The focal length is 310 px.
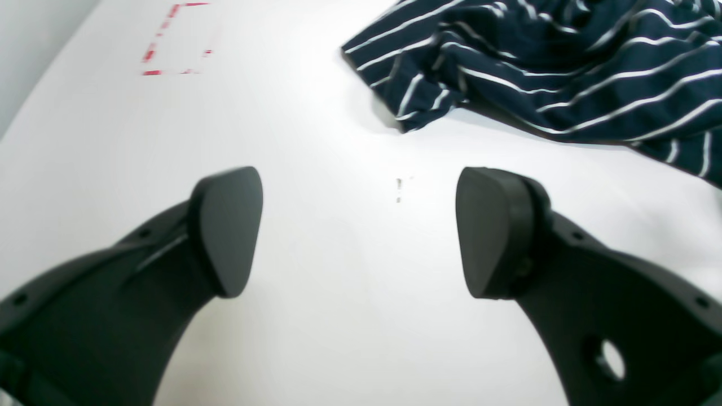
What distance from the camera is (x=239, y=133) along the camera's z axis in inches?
11.72

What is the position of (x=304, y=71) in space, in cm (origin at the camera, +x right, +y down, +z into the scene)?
(-6.9, -14.8, 33.5)

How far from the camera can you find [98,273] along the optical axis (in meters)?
0.056

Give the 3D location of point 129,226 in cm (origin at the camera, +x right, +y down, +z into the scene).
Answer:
(-19.9, 1.7, 25.5)

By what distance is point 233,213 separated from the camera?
8.8 centimetres

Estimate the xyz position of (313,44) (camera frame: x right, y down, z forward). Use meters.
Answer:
(-0.063, -0.190, 0.359)

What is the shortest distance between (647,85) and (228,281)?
1.056ft

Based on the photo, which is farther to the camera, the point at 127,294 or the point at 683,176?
the point at 683,176

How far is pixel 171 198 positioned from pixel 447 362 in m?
0.254

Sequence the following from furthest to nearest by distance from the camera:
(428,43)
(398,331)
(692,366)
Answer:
(428,43) > (398,331) > (692,366)

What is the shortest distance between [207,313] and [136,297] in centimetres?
17.1

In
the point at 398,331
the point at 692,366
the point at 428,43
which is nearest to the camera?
the point at 692,366

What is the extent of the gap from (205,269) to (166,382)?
17.2 cm

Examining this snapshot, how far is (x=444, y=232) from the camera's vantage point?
220 millimetres

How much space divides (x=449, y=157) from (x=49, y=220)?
35.3 cm

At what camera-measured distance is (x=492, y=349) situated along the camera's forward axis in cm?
17.9

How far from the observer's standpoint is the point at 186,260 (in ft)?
0.241

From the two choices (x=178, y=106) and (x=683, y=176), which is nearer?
(x=683, y=176)

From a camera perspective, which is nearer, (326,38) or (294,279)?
(294,279)

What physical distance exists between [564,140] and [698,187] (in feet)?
0.306

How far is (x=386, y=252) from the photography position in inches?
8.57

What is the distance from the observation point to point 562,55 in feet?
0.910

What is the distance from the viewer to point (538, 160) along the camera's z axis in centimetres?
24.1
